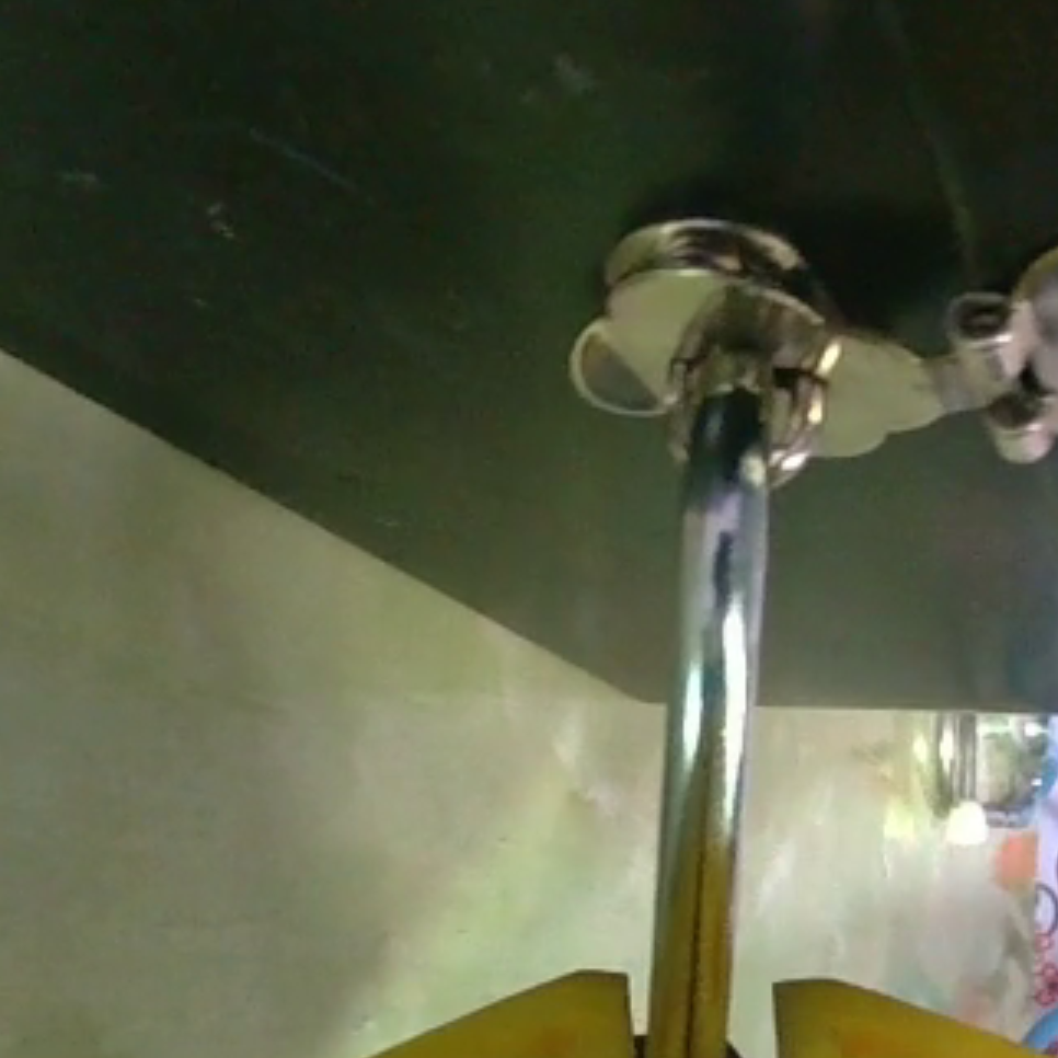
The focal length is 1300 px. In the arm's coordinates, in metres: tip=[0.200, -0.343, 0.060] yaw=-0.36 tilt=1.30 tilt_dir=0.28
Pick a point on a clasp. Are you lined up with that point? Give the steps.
Clasp: pixel (777, 382)
Going straight down, the gripper lands at: (202, 918)
Offset right in the picture ≈ -0.023 m, ignoring height (the point only appears right of the landing spot because of the viewpoint)
Offset up in the picture ≈ 0.037 m
Picture right, in the arm's axes = (cos(yaw), sin(yaw)) = (cos(-0.36), sin(-0.36)) = (0.936, -0.352)
Picture up, in the arm's axes = (-sin(yaw), cos(yaw)) = (0.352, 0.936)
Move = offset right * picture right + offset up * picture up = -0.023 * (0.936, -0.352) + 0.037 * (0.352, 0.936) = (-0.009, 0.043) m
Target = tip + move = (0.200, -0.343) + (-0.009, 0.043) = (0.191, -0.300) m
Length of the move = sqrt((-0.009)^2 + 0.043^2) = 0.044 m
Lined up (within 0.02 m)? 0.044 >= 0.02, so no
